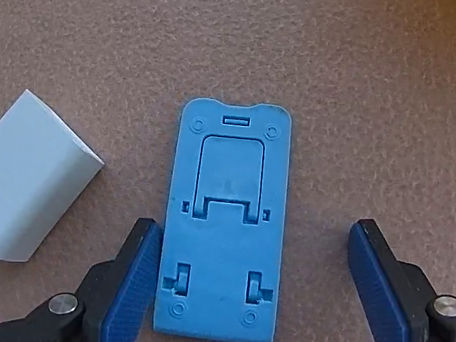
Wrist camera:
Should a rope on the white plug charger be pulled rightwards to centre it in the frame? yes
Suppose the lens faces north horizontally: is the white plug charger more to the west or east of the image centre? west
